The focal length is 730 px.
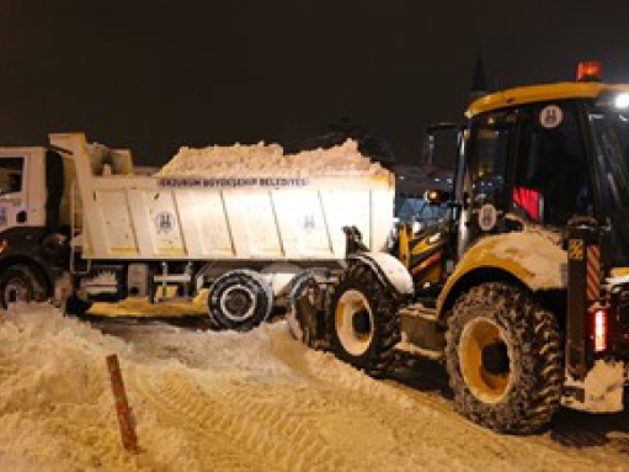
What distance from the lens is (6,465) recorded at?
4.81 m

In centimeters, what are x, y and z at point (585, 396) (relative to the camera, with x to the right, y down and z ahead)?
(206, 122, 553)

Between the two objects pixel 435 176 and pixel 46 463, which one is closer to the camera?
pixel 46 463

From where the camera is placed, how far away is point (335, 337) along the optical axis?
8.87 meters

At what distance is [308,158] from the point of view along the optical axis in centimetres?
1234

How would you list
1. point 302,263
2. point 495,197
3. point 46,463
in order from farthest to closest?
point 302,263
point 495,197
point 46,463

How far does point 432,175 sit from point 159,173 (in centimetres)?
504

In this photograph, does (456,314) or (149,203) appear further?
(149,203)

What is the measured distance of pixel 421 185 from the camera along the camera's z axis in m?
21.5

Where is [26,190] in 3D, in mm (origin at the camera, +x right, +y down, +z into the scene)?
(-4955, -784, 12783)

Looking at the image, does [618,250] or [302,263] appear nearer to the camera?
[618,250]

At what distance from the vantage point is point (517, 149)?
22.3 ft

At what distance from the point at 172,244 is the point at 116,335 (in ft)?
6.40

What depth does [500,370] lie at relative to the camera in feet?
20.9

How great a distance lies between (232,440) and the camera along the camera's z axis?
224 inches

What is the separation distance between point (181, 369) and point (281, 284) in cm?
472

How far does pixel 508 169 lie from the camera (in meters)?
6.87

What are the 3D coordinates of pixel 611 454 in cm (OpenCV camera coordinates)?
(235, 173, 576)

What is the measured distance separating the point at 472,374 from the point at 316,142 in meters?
29.0

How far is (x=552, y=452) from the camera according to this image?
5.62 meters

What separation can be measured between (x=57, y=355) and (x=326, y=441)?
10.8 ft

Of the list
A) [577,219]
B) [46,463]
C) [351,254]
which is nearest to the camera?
[46,463]

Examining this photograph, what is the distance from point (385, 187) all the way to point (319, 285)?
3087 millimetres
